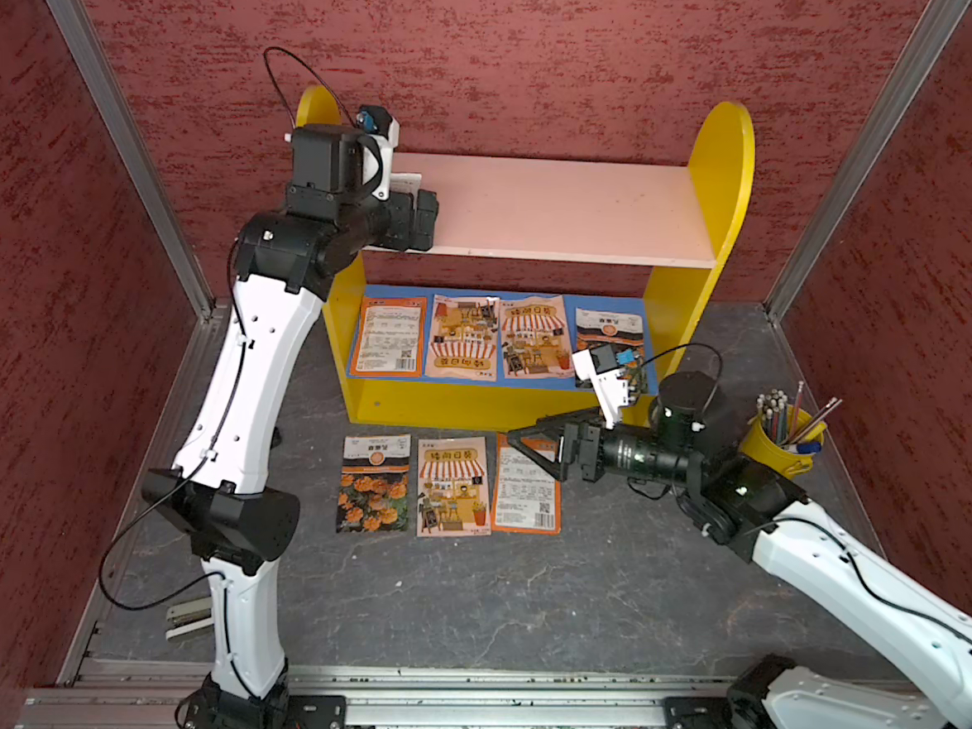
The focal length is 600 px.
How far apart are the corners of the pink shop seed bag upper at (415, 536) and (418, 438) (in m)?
0.169
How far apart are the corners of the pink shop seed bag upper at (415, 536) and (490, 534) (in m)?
0.115
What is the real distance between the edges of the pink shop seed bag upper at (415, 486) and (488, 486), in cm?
11.8
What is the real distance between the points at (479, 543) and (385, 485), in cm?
17.9
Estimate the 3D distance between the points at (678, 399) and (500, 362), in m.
0.413
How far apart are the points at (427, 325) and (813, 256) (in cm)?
76.0
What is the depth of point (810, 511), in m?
0.533
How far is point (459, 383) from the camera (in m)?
0.956
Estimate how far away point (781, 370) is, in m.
1.161
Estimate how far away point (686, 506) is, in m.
0.576
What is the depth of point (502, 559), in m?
0.903
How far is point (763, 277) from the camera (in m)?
1.227
